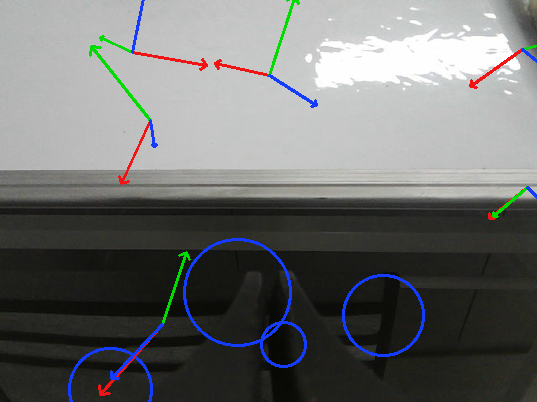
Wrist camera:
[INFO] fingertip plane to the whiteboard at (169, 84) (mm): 165
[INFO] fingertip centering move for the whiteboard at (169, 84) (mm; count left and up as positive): [+59, +40]
